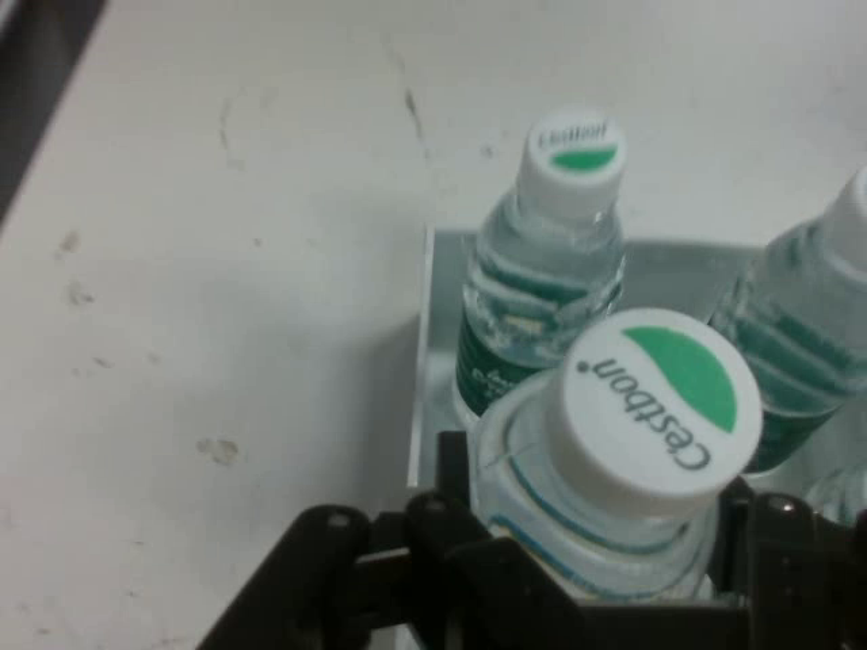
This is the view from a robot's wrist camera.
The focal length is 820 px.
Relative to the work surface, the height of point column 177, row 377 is 0.0 cm.
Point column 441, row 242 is 7.2 cm above the work surface.
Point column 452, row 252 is 6.7 cm above the work surface.
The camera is 38.3 cm above the work surface.
